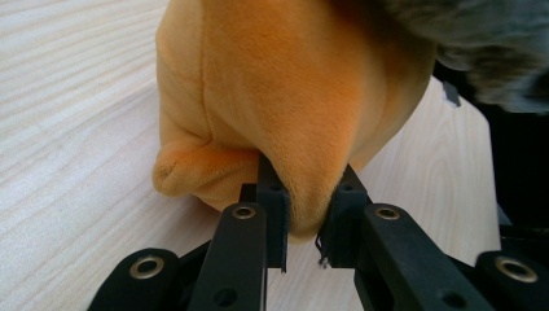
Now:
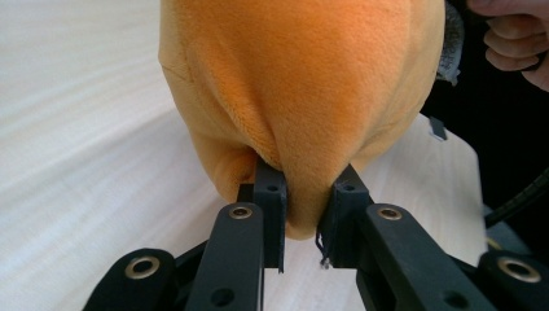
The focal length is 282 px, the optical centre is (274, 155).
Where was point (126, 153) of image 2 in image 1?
[112, 97]
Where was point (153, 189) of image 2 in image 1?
[144, 140]
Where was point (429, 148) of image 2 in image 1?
[442, 113]
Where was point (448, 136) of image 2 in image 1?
[461, 103]
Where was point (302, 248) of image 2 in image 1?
hidden
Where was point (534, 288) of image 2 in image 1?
on the gripper
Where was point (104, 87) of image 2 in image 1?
[84, 18]
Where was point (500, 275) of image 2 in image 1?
on the gripper
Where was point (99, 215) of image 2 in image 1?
[79, 166]
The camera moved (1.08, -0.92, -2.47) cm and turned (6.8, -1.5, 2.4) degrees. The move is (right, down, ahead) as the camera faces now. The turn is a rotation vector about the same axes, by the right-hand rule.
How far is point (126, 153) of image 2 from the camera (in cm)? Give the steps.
Same point in image 1: (112, 97)
Lens distortion: small
Corrected for the turn = (112, 97) rotated by (-6.8, 1.5, -2.4) degrees = (123, 138)
Shift in y = 138 - 153 = -15 px
Pixels from centre = 138 - 155 = -17 px
Depth = (focal length * move down - pixels from centre * move ahead) / shift = (282 * (-0.92) - (-17) * (-2.47)) / (-15) = (-259.44 - 41.99) / (-15) = -301.43 / (-15) = 20.1 cm
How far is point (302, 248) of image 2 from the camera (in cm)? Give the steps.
Same point in image 1: hidden, so can't triangulate
Depth by eye ≈ 19.3 cm
